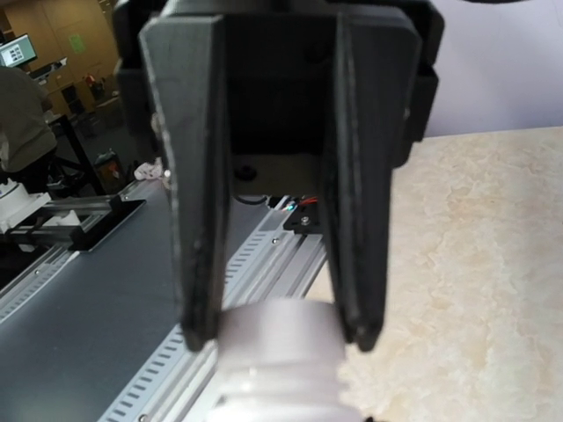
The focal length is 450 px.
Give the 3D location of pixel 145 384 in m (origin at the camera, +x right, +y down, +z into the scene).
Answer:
(-0.130, 0.172, 0.419)

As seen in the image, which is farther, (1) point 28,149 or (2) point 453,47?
(1) point 28,149

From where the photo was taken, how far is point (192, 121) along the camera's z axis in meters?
0.09

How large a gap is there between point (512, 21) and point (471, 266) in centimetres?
40.7

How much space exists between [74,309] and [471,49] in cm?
70.5

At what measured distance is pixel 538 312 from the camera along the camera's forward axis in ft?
1.12

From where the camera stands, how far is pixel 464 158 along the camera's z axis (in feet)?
2.00

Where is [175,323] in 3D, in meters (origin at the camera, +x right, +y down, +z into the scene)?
(-0.115, 0.127, 0.491)

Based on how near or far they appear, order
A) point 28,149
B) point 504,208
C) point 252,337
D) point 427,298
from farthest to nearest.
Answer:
point 28,149
point 504,208
point 427,298
point 252,337

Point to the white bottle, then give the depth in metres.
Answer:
(281, 369), 0.080 metres

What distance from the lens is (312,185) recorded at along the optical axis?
6.06 inches

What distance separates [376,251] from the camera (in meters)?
0.09

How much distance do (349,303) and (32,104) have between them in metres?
2.73

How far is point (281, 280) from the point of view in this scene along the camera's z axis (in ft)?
1.66

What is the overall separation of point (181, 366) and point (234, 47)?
37.8 centimetres

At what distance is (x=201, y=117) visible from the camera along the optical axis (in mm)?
94

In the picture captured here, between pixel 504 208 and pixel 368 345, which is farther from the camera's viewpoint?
pixel 504 208

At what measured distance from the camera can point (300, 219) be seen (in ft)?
1.93
